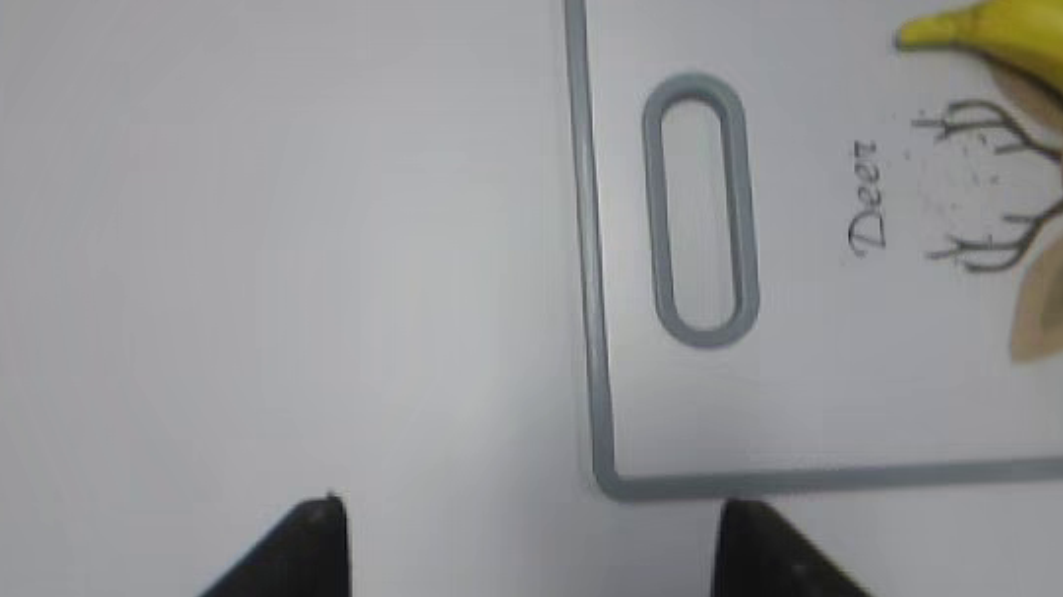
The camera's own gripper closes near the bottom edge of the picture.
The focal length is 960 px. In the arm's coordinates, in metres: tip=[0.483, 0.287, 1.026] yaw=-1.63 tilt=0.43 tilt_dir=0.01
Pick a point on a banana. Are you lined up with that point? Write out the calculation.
Banana: pixel (1056, 30)
Spot straight below the gripper: (537, 449)
Gap right in the picture ≈ 0.185 m
Gap up in the picture ≈ 0.155 m
Picture right, in the arm's axes = (cos(yaw), sin(yaw)) = (cos(-1.63), sin(-1.63)) = (-0.059, -0.998)
Picture up, in the arm's axes = (-sin(yaw), cos(yaw)) = (0.998, -0.059)
Move = gap right × picture right + gap up × picture up = 0.185 × (-0.059, -0.998) + 0.155 × (0.998, -0.059) = (0.144, -0.194) m
Goal = tip + move = (0.483, 0.287) + (0.144, -0.194) = (0.627, 0.093) m
Length of the move = √(0.144² + (-0.194)²) = 0.242 m
Lined up (within 0.02 m)? 0.242 ≥ 0.02, so no
